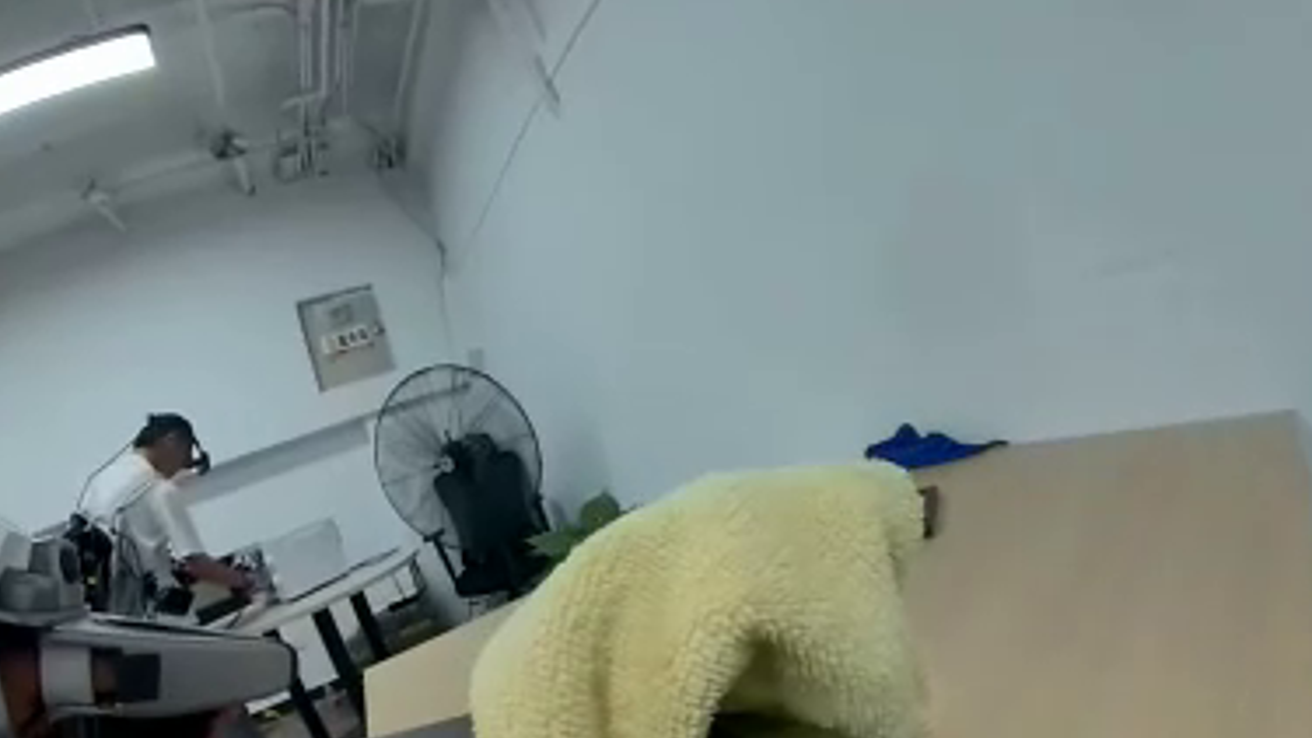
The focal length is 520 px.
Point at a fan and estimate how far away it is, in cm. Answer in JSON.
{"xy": [456, 442], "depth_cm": 224.3}
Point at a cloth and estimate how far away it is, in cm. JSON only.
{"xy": [750, 592], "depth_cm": 7.6}
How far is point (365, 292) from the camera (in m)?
2.846
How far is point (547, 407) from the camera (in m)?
2.356
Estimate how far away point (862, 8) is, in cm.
69.8
